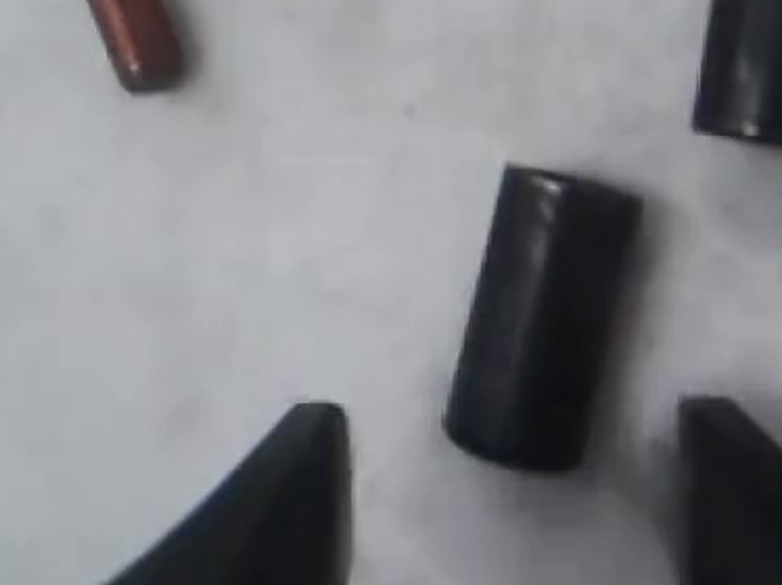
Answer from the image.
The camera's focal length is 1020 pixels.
[request] How far off is the loose sleeve @ (542, 318) from the white cloth @ (325, 153)? Measure in inches.
[reply] 1.7 in
[request] How much distance separates the camera from the white cloth? Measure in inches.
[reply] 5.6 in
[request] The loose sleeve width? Measure in inches.
[reply] 0.7 in
[request] Sanity check: how long is the loose sleeve really? Measure in inches.
[reply] 1.3 in
[request] How far is the loose sleeve from where the picture was taken? Measure in inches.
[reply] 4.6 in
